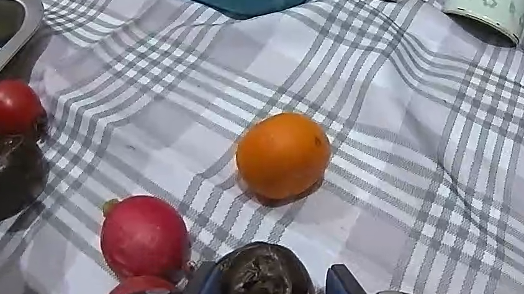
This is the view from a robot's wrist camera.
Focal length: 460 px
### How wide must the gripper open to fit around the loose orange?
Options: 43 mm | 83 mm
43 mm

